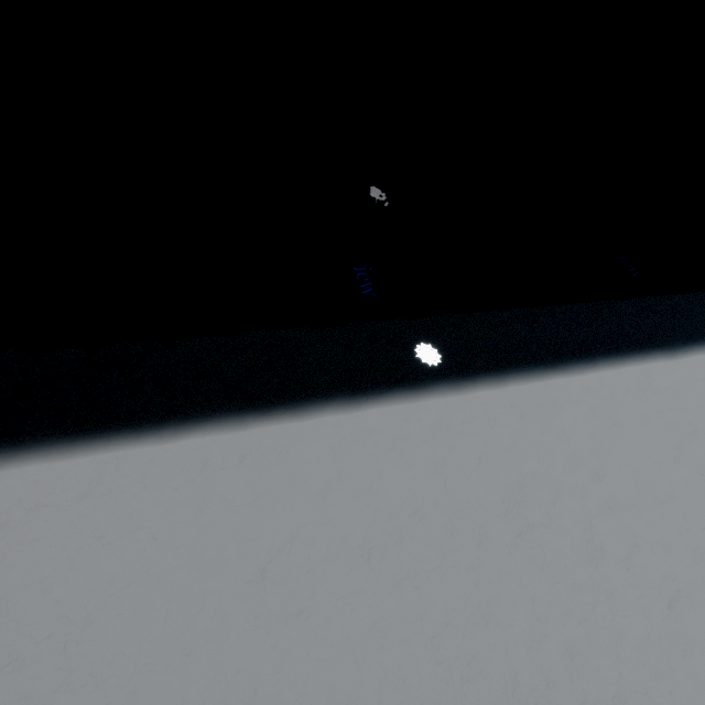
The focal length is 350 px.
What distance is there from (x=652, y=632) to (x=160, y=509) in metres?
2.39

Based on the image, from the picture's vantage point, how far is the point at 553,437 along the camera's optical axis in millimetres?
2131

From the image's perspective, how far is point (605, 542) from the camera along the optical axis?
1861mm

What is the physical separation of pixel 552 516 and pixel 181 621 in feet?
5.98

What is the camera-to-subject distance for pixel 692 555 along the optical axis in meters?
1.92

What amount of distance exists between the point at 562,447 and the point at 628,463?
0.45 m

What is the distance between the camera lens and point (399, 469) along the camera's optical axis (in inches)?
73.1

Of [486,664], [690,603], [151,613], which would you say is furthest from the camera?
[690,603]

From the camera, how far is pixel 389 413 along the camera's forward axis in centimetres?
199

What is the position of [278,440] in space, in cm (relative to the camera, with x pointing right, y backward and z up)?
(-38, -180, -45)

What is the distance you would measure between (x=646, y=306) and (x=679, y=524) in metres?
1.78

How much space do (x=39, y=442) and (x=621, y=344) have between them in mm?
3661

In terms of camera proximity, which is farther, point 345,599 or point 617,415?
point 617,415

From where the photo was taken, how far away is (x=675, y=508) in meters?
2.05

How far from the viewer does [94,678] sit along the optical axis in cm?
125

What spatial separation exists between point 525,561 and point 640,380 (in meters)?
1.65

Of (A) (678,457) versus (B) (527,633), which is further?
(A) (678,457)

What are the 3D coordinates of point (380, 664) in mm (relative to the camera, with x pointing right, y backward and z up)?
(114, -1429, -1266)

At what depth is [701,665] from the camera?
165 cm

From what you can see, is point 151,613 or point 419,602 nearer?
point 151,613

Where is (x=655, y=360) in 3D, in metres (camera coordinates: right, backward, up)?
(2.28, -2.65, -0.06)

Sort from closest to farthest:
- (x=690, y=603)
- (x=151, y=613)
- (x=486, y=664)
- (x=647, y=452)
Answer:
(x=151, y=613), (x=486, y=664), (x=690, y=603), (x=647, y=452)

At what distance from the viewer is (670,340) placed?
2822mm
